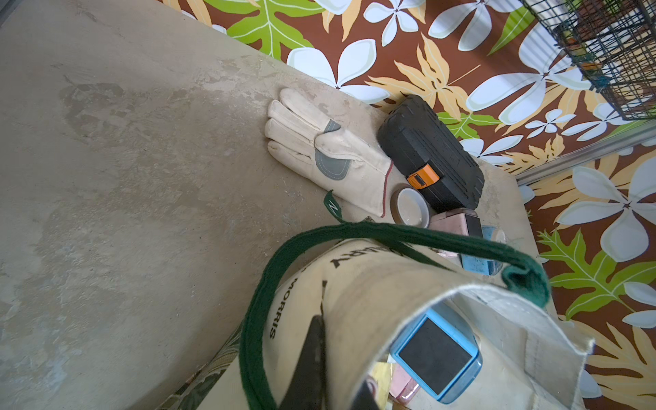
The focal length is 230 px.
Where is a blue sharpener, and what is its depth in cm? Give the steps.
Location: (436, 358)
Opposite edges: (414, 379), (469, 326)
Apparent span = √((469 − 414)² + (379 − 326)²) = 76 px
True span ≈ 6.4 cm
Depth = focal length × true span / apparent span = 230 × 6.4 / 76 = 19.4 cm
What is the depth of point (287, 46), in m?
0.419
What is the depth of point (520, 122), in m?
0.574
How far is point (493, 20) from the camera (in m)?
0.373
